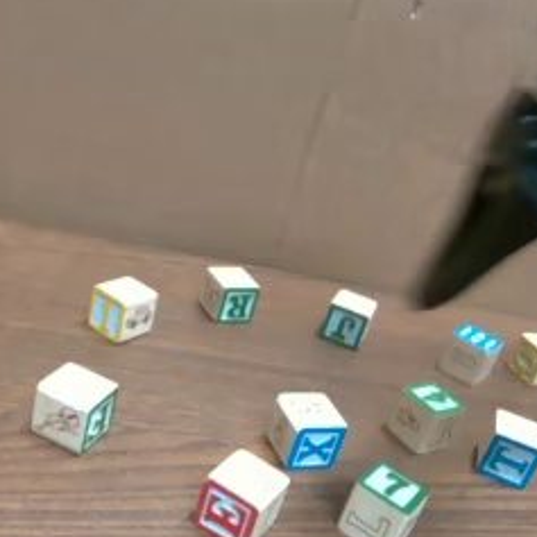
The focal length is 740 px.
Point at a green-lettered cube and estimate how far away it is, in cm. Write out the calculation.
Position in the image: (232, 288)
Opposite edges: (202, 295), (259, 295)
Span in the image = 259 − 202 = 57 px
True span ≈ 4.0 cm
Depth = focal length × true span / span in the image = 740 × 4.0 / 57 = 51.9 cm
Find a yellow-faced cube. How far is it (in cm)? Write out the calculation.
Position in the image: (125, 300)
Opposite edges: (89, 309), (155, 309)
Span in the image = 155 − 89 = 66 px
True span ≈ 4.2 cm
Depth = focal length × true span / span in the image = 740 × 4.2 / 66 = 47.1 cm
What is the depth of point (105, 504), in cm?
34.6
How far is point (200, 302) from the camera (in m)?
0.550
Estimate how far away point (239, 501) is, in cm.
32.8
